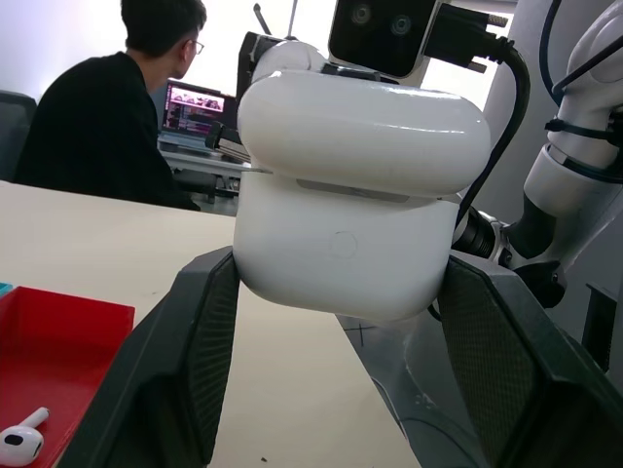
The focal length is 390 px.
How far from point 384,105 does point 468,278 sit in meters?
0.040

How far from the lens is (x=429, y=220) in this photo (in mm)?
85

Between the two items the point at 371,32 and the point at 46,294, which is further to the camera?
the point at 46,294

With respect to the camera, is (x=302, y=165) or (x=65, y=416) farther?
(x=65, y=416)

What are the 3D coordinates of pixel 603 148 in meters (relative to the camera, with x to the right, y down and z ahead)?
(0.223, -0.067, 0.288)

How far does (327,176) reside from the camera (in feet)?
0.262

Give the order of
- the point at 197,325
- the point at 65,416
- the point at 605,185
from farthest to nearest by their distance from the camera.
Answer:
the point at 605,185, the point at 65,416, the point at 197,325

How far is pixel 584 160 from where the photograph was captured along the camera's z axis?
0.297 meters

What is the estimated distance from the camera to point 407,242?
0.086 m

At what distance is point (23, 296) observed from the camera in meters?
0.283

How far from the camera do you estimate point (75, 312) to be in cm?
28.3

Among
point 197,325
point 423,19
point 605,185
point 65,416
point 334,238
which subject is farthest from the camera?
point 605,185

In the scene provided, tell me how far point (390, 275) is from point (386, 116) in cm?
3.4

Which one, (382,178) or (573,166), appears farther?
(573,166)

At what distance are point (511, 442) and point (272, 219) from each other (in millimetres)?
62

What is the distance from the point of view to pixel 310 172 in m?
0.080

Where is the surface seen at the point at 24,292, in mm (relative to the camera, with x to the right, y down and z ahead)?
(-214, 42, 283)

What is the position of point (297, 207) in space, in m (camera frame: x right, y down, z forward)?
(-0.003, -0.006, 0.086)

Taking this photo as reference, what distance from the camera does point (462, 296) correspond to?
3.28 inches

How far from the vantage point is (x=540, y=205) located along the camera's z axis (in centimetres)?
33.6

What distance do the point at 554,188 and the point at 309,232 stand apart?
1.031 feet

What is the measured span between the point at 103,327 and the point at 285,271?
25.6 centimetres

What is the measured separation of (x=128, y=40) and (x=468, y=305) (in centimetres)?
106.0
